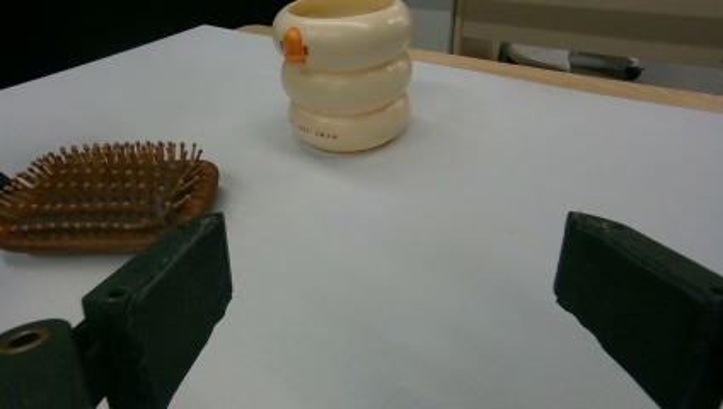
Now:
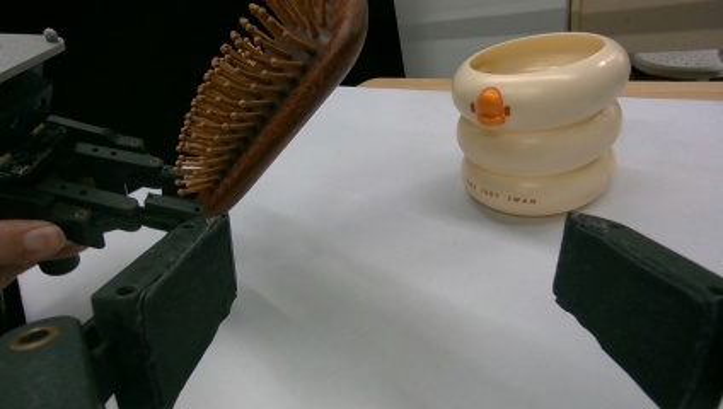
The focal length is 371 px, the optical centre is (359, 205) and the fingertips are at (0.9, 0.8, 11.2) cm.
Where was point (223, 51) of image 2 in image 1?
out of view
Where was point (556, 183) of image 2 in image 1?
[354, 122]
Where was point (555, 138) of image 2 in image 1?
[353, 82]
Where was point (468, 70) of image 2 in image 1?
[284, 13]
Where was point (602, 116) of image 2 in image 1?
[394, 67]
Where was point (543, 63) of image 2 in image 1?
[347, 13]
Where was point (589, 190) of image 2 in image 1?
[381, 131]
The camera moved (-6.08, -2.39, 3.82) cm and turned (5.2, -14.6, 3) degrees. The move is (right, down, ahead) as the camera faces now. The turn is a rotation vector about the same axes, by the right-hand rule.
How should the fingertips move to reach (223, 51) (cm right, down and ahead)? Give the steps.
Same point in image 1: out of view, so can't triangulate
Depth ≈ 16.4 cm
Right of the camera = (x - centre x) · depth / focal length = (223 - 359) · 16.4 / 371 = -6.0 cm
Down from the camera = (y - centre y) · depth / focal length = (51 - 205) · 16.4 / 371 = -6.8 cm
Offset = (right, down, depth) - fingertips = (-6.0, -6.8, 16.4) - (0.9, 0.8, 11.2) = (-6.9, -7.6, 5.2) cm
Between the fingers? no
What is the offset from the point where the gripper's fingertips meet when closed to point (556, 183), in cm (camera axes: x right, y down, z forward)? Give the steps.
Same point in image 1: (354, 122)
Lens distortion: small
With the camera's turn undone = (354, 122) rotated by (-5.2, 14.6, -3) degrees = (446, 153)
Shift in x = 446 - 556 = -110 px
Pixels from centre = 446 - 359 = 87 px
Depth = (focal length · move right - pixels from centre · move ahead) / shift = (371 · (-6.08) - 87 · 3.82) / (-110) = (-2255.68 - 332.34) / (-110) = -2588.02 / (-110) = 23.5 cm
Right of the camera = (x - centre x) · depth / focal length = (556 - 359) · 23.5 / 371 = 12.5 cm
Down from the camera = (y - centre y) · depth / focal length = (183 - 205) · 23.5 / 371 = -1.4 cm
Offset = (right, down, depth) - fingertips = (12.5, -1.4, 23.5) - (0.9, 0.8, 11.2) = (11.6, -2.2, 12.3) cm
Between the fingers? no
